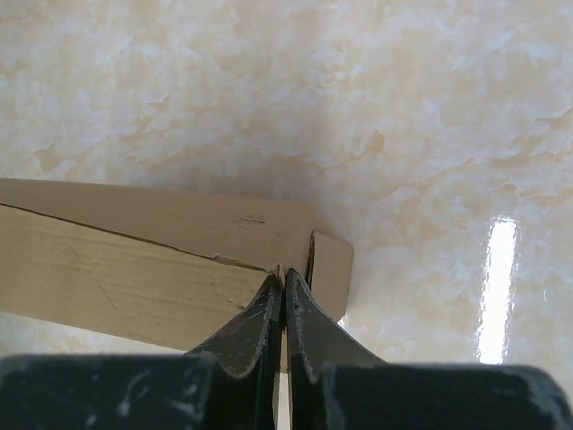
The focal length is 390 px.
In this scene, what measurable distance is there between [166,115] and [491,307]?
1.129 feet

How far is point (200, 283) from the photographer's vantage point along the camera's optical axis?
0.571ft

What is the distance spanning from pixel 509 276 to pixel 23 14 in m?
0.557

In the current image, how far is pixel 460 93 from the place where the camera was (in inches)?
12.52

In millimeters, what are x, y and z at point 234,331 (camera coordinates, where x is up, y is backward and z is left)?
(-26, -88, 12)

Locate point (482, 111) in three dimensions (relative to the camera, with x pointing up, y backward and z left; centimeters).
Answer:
(8.3, -31.4, -15.8)

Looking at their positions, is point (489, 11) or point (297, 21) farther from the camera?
point (297, 21)

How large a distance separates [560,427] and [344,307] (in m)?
0.310

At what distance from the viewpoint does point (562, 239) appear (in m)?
0.298

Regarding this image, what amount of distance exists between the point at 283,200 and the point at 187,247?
0.625ft

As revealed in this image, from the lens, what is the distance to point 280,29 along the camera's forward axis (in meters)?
0.360

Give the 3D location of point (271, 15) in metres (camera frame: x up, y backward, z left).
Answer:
(0.182, -0.362, 0.014)

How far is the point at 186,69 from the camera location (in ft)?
1.268

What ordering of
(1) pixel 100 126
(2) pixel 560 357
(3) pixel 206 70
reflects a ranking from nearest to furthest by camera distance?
(2) pixel 560 357 → (3) pixel 206 70 → (1) pixel 100 126

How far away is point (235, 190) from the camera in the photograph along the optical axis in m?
0.373

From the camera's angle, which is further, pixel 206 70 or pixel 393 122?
pixel 206 70

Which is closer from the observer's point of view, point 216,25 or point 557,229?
point 557,229

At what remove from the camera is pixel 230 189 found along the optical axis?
37.4cm

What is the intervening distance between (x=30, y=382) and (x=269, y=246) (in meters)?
0.135

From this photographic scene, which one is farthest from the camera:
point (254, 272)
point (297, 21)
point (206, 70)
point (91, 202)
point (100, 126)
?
point (100, 126)

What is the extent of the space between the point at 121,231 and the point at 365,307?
0.731 ft

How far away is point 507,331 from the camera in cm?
30.8

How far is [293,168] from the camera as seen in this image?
1.172 ft
